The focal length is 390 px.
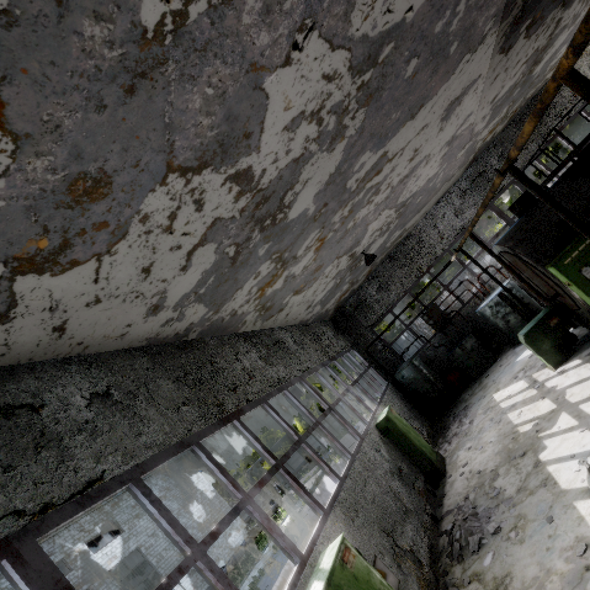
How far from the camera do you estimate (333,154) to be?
23.3ft

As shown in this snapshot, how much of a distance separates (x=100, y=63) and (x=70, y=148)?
2.36ft

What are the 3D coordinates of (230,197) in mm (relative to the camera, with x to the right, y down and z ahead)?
(-860, -1326, 5746)

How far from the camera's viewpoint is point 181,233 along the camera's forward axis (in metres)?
5.50

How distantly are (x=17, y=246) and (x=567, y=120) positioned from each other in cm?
2061

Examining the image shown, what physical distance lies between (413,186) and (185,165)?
9929mm

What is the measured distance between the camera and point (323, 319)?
18462 millimetres

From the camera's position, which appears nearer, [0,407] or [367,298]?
[0,407]

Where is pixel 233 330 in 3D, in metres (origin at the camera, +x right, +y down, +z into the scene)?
(-1.49, 0.93, 9.95)

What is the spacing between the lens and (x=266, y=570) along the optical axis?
21638 millimetres

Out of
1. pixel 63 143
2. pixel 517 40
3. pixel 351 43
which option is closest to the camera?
pixel 63 143

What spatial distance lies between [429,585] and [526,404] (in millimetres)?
5858

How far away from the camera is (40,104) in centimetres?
315

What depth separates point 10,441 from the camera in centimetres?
409

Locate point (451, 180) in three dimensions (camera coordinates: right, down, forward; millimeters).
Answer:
(6891, -4942, 17131)

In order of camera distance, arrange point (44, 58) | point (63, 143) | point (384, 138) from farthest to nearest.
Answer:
point (384, 138) → point (63, 143) → point (44, 58)

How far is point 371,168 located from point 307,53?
4.41 m

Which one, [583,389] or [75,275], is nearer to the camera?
[75,275]

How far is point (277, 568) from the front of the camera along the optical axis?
19.8 meters

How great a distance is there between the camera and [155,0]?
3.22 meters

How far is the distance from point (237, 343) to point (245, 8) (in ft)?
23.3

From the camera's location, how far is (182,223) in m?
5.37

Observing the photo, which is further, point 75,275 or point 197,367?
point 197,367
